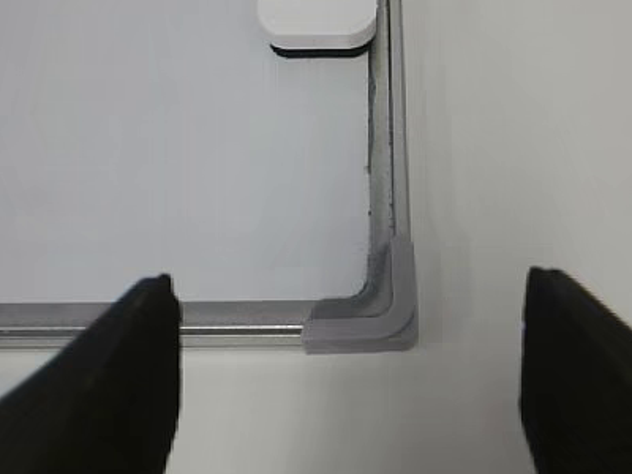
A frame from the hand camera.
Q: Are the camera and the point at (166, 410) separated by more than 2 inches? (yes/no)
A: yes
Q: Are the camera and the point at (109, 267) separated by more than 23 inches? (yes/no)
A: no
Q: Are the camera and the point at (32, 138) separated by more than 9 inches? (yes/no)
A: yes
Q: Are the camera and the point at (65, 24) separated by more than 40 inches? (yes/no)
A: no
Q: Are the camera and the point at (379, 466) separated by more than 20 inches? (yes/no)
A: no
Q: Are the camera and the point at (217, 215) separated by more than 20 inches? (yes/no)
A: no
